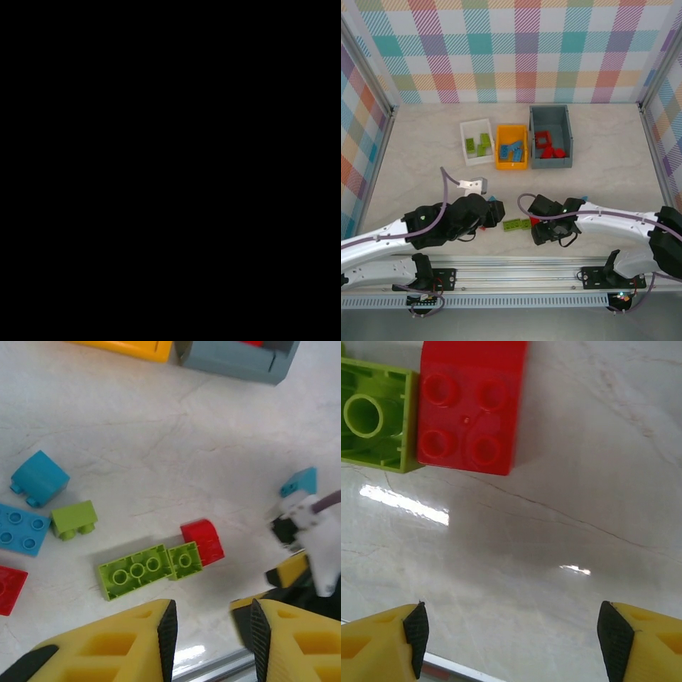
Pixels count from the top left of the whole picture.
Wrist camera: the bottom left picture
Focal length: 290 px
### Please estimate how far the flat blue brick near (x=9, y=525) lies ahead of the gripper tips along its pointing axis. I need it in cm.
12.4 centimetres

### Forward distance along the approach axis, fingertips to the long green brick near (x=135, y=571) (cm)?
14.6 centimetres

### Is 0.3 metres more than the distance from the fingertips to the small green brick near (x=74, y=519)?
yes

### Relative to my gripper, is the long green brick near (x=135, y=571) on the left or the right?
left

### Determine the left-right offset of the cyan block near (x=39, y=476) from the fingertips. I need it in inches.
5.5 inches left

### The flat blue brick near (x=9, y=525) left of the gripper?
yes

